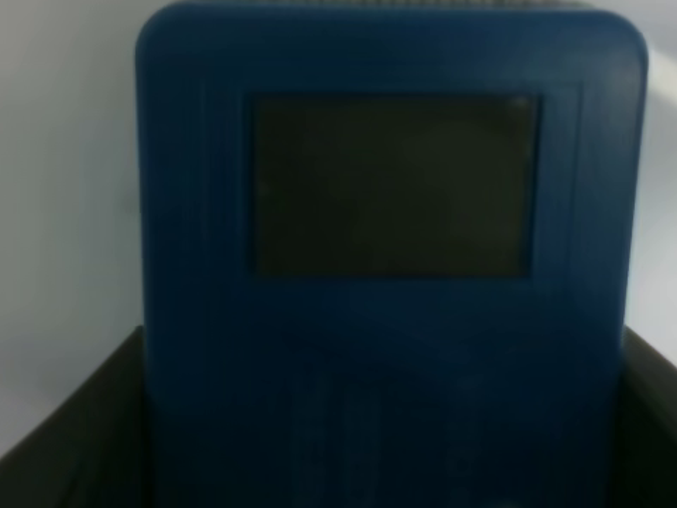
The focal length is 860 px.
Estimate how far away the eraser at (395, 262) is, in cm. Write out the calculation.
True size ≈ 5.8 cm
Edges: (144, 262), (628, 262)
Size in the image = 628 - 144 = 484 px
Depth = focal length × true size / size in the image = 860 × 5.8 / 484 = 10.3 cm
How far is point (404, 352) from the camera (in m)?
0.104
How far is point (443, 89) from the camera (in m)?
0.100
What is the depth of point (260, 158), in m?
0.100
